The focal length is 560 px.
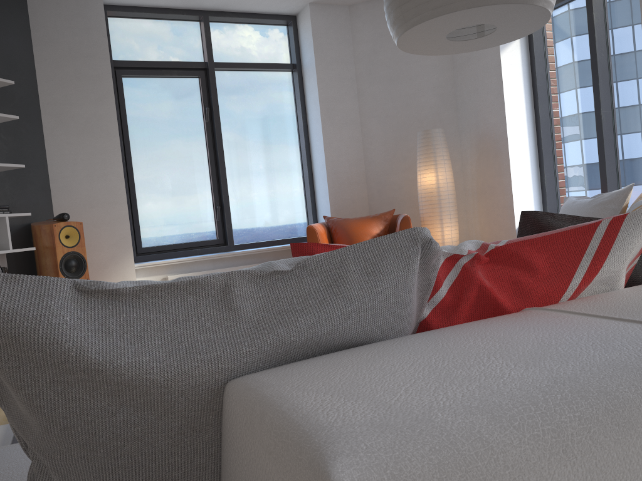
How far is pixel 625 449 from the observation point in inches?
15.7

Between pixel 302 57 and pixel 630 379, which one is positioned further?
pixel 302 57

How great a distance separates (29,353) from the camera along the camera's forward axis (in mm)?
499

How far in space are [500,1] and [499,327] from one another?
1473 millimetres

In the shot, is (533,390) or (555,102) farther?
(555,102)

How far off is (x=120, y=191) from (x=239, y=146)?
1398mm

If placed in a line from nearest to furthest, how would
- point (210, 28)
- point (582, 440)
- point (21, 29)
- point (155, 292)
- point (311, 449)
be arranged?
point (311, 449), point (582, 440), point (155, 292), point (21, 29), point (210, 28)

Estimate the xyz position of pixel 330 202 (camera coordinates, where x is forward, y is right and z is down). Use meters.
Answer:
(5.67, 0.09, -0.39)

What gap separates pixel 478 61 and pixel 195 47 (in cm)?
276

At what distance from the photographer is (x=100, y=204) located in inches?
188

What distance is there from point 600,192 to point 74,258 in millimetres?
4262

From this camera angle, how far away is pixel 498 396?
400 millimetres

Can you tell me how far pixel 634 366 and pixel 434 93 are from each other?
5.39 metres

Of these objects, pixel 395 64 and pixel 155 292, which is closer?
pixel 155 292

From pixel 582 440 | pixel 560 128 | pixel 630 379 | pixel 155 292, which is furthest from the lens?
pixel 560 128

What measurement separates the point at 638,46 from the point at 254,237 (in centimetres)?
378

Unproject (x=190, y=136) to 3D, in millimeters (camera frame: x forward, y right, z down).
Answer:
(5555, -1306, -1043)

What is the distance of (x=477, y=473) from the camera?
13.8 inches

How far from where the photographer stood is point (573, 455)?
379 mm

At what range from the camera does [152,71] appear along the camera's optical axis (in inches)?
211

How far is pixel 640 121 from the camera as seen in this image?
14.0 ft

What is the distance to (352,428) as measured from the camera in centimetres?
37

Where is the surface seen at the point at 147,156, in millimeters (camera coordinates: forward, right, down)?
(5383, -1684, -816)
